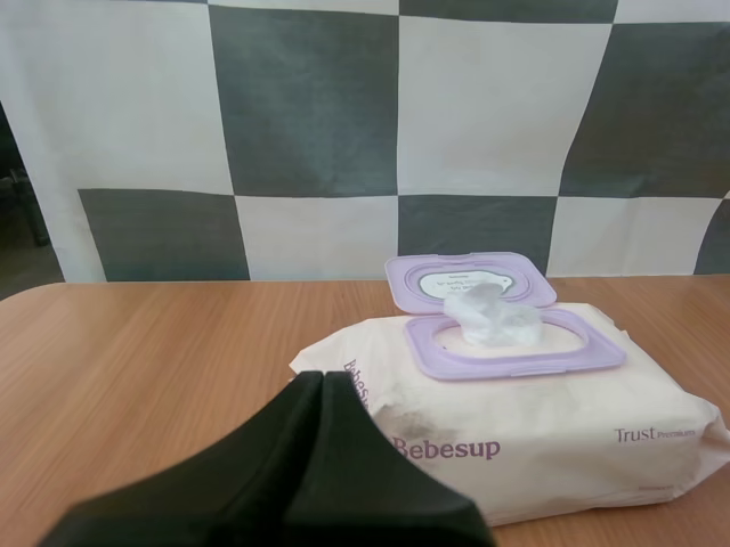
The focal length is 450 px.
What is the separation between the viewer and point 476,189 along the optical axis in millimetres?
426

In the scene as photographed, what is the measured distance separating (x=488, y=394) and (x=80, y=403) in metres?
0.270

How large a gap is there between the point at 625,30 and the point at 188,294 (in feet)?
1.393

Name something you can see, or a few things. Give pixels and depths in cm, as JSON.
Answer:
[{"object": "white wipe", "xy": [492, 319], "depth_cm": 24.6}]

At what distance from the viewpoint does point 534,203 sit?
43.3 centimetres

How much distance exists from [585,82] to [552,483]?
1.020ft

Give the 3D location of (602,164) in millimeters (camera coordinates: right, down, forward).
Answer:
(214, -101, 411)

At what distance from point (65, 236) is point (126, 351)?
16.1 cm

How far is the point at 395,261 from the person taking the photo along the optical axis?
0.317 m

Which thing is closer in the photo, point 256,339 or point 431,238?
point 256,339

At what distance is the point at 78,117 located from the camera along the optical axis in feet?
1.213

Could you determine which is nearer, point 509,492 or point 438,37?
point 509,492

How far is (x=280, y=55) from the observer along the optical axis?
0.355 metres

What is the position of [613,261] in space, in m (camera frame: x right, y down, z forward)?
(0.249, -0.011, 0.459)

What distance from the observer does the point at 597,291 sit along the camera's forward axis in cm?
41.2

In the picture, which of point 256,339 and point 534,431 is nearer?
point 534,431

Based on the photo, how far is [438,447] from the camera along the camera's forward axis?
0.202 m

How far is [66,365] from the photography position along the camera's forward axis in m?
0.333
